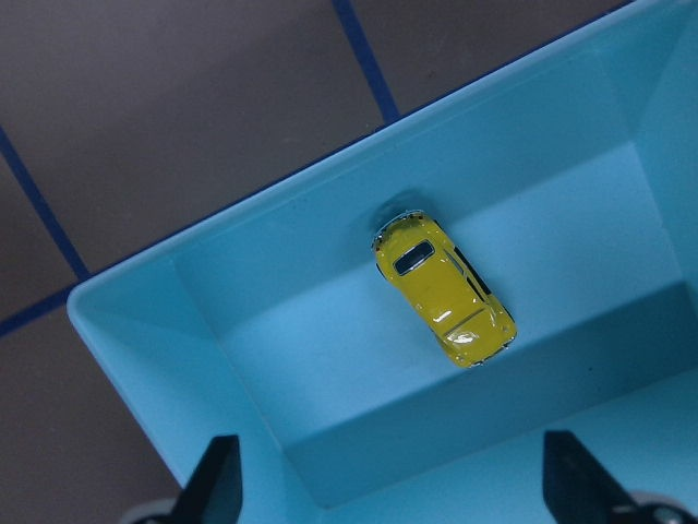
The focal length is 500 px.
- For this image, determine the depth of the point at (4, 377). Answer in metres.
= 0.380
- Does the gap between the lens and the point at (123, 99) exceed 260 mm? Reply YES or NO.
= YES
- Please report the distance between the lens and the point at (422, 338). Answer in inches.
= 13.5
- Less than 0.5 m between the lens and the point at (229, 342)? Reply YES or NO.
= YES
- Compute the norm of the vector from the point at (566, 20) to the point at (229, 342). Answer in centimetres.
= 29.5
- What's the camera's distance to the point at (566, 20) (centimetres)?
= 29.1
